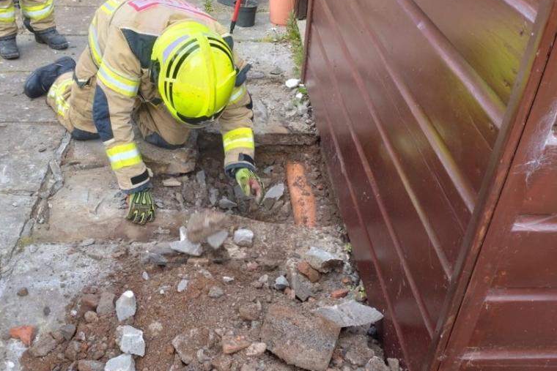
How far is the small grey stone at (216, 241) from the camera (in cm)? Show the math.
Endpoints: (207, 244), (228, 232)
Physical size ≈ 12.6 cm
Apparent size = √((228 − 207)² + (244 − 232)²) = 24 px
Focal length ≈ 570 px
Depth = focal length × physical size ÷ apparent size = 570 × 12.6 ÷ 24 = 299.2 cm
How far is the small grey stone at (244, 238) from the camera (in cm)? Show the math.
Endpoints: (233, 237), (254, 237)
Physical size ≈ 11.4 cm
Apparent size = 254 − 233 = 21 px
Depth = focal length × physical size ÷ apparent size = 570 × 11.4 ÷ 21 = 309.4 cm
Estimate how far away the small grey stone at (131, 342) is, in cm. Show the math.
Endpoints: (131, 325), (131, 355)
Physical size ≈ 12.8 cm
Apparent size = 355 − 325 = 30 px
Depth = focal length × physical size ÷ apparent size = 570 × 12.8 ÷ 30 = 243.2 cm
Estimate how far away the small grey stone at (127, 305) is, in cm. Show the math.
Endpoints: (126, 290), (126, 320)
Physical size ≈ 14.0 cm
Apparent size = 320 − 290 = 30 px
Depth = focal length × physical size ÷ apparent size = 570 × 14.0 ÷ 30 = 266.0 cm
